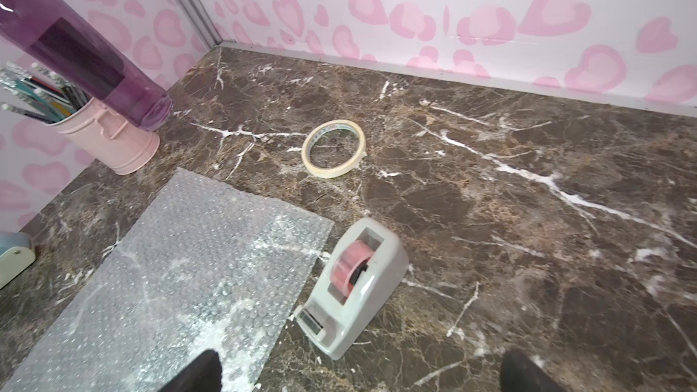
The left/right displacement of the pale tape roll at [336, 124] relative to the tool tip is 3.5 centimetres left.
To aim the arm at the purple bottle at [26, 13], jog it 26.4 centimetres left and 11.1 centimetres up.
